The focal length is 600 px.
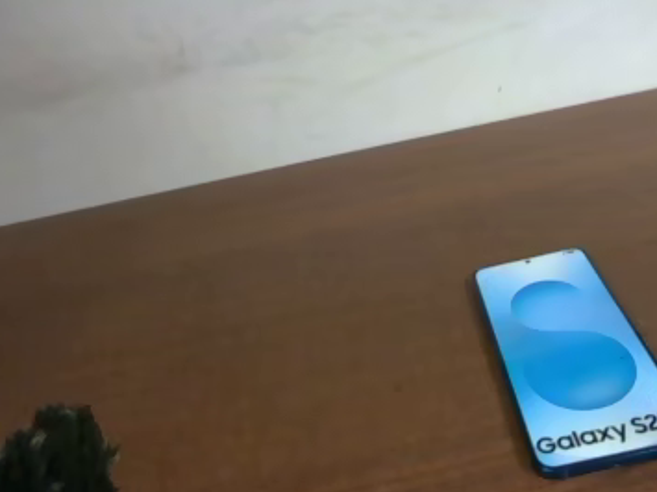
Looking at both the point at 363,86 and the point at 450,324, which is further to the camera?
the point at 363,86

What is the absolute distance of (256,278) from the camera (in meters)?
0.47

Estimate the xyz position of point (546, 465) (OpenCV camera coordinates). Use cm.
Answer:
(9.9, 9.9, 26.4)

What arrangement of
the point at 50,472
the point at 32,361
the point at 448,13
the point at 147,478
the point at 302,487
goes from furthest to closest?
the point at 448,13 > the point at 32,361 > the point at 147,478 > the point at 302,487 > the point at 50,472

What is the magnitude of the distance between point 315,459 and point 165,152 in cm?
41.9

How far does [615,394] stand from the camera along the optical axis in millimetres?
282

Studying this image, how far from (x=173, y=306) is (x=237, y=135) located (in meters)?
0.23

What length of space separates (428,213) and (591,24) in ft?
0.87

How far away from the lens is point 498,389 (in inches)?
12.42

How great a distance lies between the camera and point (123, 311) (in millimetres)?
480

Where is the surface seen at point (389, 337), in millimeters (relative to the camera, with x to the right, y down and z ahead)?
(39, 57, 373)

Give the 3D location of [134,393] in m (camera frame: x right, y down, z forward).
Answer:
(-0.120, 0.092, 0.395)

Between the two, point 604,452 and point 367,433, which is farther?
point 367,433

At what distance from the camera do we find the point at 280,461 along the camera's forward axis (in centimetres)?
31.7

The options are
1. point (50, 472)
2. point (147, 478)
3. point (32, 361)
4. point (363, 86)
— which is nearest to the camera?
point (50, 472)

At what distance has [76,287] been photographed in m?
0.53

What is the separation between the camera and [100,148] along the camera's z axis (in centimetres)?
64.1

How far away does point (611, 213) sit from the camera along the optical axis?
16.58 inches

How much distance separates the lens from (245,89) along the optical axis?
23.68 inches

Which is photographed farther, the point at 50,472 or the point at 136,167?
the point at 136,167

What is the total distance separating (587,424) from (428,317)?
127 millimetres

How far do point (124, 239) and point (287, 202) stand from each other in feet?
0.52

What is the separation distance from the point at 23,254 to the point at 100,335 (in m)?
0.21
